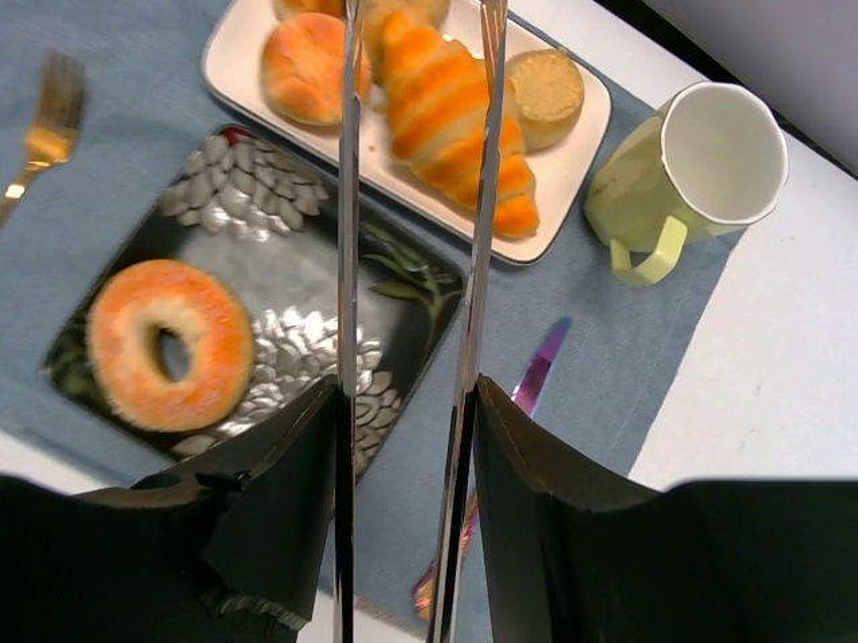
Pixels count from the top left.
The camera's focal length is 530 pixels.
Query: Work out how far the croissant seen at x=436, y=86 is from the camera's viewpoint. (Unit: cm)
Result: about 29.8cm
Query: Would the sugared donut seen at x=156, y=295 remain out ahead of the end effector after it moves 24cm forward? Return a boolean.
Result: false
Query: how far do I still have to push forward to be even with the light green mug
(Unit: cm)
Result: about 17.7cm
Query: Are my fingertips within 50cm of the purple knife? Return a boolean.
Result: true
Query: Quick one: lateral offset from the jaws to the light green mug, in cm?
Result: right 16.0cm
